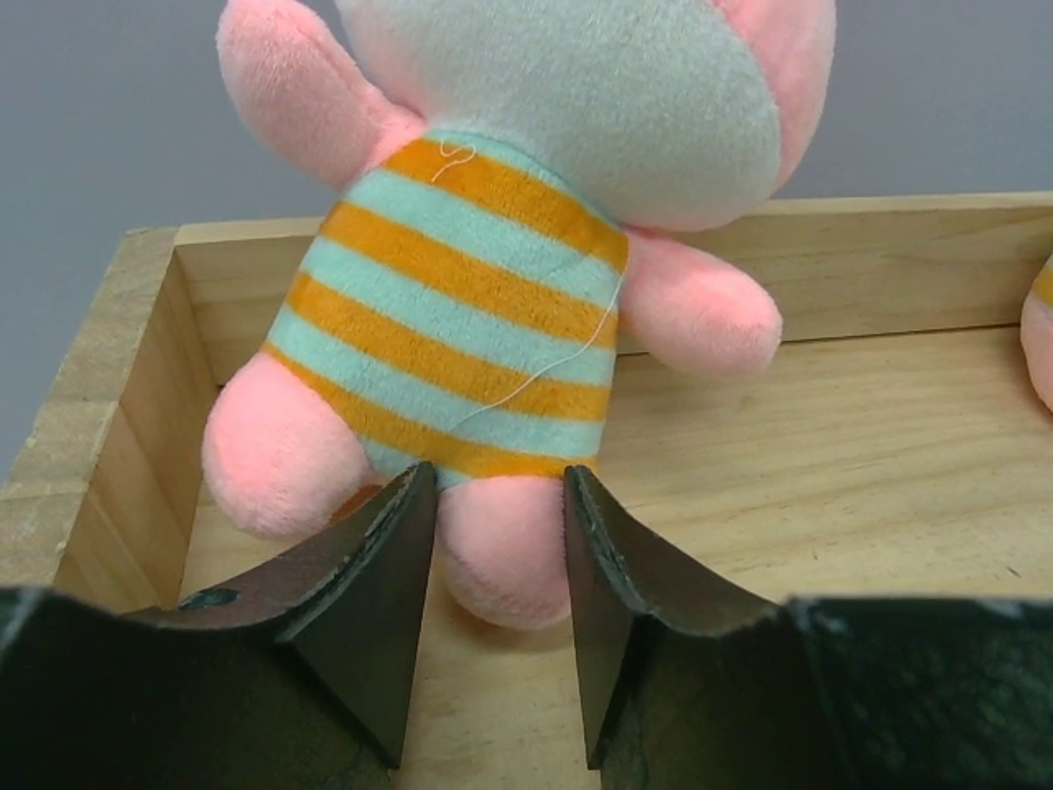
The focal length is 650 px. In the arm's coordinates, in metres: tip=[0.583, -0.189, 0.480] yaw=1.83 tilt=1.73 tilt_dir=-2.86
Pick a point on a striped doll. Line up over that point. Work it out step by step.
Striped doll: pixel (476, 297)
Spot straight below the gripper: (501, 476)
Offset right in the picture ≈ -0.008 m
Offset up in the picture ≈ 0.013 m
Picture right, in the arm's axes = (cos(yaw), sin(yaw)) = (cos(1.83), sin(1.83)) = (-0.256, 0.967)
Picture up, in the arm's axes = (-sin(yaw), cos(yaw)) = (-0.967, -0.256)
Move = offset right · picture right + offset up · picture up = -0.008 · (-0.256, 0.967) + 0.013 · (-0.967, -0.256) = (-0.011, -0.011) m
Goal = tip + move = (0.583, -0.189) + (-0.011, -0.011) = (0.572, -0.200) m
Distance to move = √((-0.011)² + (-0.011)²) = 0.016 m
Lined up before moving (within 0.02 m)? 0.016 < 0.02, so yes
